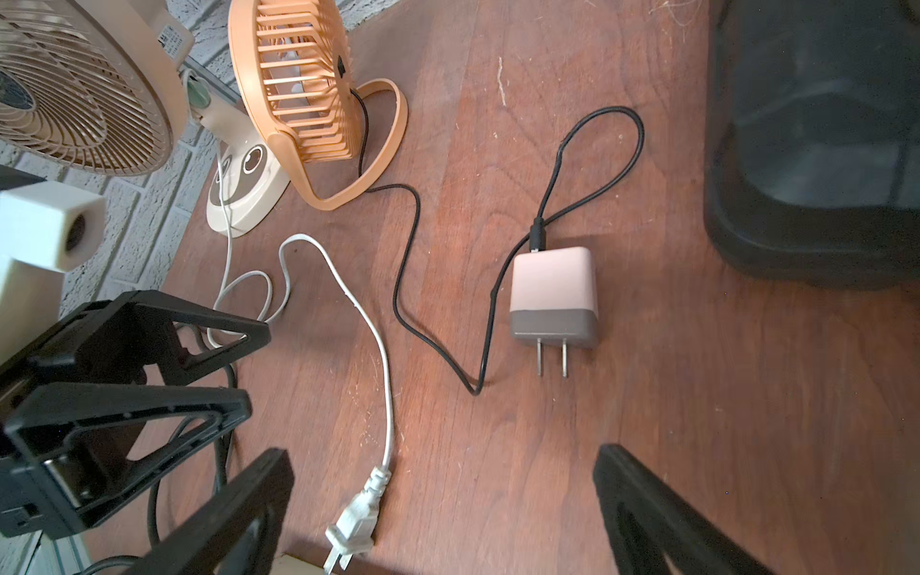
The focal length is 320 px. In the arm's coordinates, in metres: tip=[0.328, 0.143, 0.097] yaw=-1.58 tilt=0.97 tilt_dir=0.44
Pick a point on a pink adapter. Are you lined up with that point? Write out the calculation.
Pink adapter: at (553, 293)
Where the gripper would land if lowered vertically: (541, 448)
Gap right in the picture: about 0.020 m
Gap up in the picture: about 0.066 m
Picture right, in the arm's axes = (cos(yaw), sin(yaw)) = (cos(-1.58), sin(-1.58)) = (-0.009, -1.000)
Picture up, in the arm's axes = (-sin(yaw), cos(yaw)) = (1.000, -0.009)
Move = gap right * picture right + gap up * picture up = 0.020 * (-0.009, -1.000) + 0.066 * (1.000, -0.009) = (0.066, -0.021) m
Target = tip + move = (0.328, 0.143) + (0.066, -0.021) = (0.394, 0.122) m
Distance to move = sqrt(0.066^2 + (-0.021)^2) = 0.069 m
Lined up (within 0.02 m)? 0.069 >= 0.02, so no
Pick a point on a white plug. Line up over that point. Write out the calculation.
White plug: at (350, 527)
Where the gripper would land if lowered vertically: (541, 448)
Gap right in the picture: about -0.114 m
Gap up in the picture: about -0.044 m
Picture right, in the arm's axes = (cos(yaw), sin(yaw)) = (cos(-1.58), sin(-1.58)) = (-0.009, -1.000)
Picture up, in the arm's axes = (-sin(yaw), cos(yaw)) = (1.000, -0.009)
Move = gap right * picture right + gap up * picture up = -0.114 * (-0.009, -1.000) + (-0.044) * (1.000, -0.009) = (-0.043, 0.114) m
Target = tip + move = (0.328, 0.143) + (-0.043, 0.114) = (0.285, 0.257) m
Distance to move = sqrt((-0.043)^2 + 0.114^2) = 0.122 m
Lined up before the move (within 0.02 m)? 0.122 >= 0.02, so no
